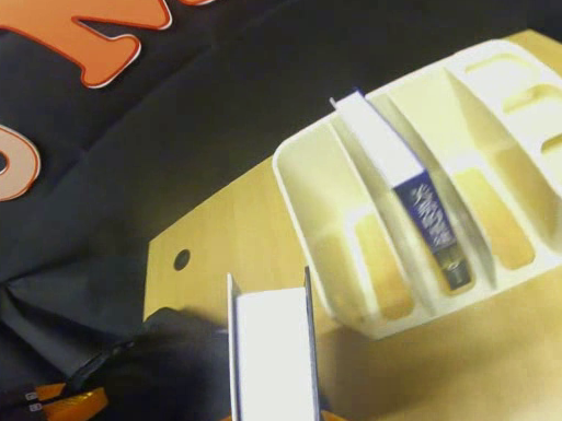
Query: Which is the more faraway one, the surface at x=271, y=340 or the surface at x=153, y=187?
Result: surface at x=153, y=187
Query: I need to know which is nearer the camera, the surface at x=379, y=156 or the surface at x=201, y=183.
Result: surface at x=379, y=156
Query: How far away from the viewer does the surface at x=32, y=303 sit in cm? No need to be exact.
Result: 85
